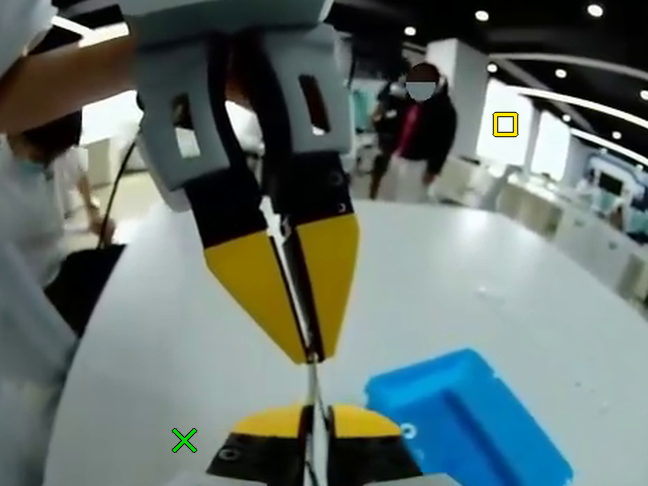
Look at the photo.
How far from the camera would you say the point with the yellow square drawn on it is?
331.1cm
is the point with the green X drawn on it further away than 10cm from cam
yes
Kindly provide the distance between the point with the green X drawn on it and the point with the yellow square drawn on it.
448.9cm
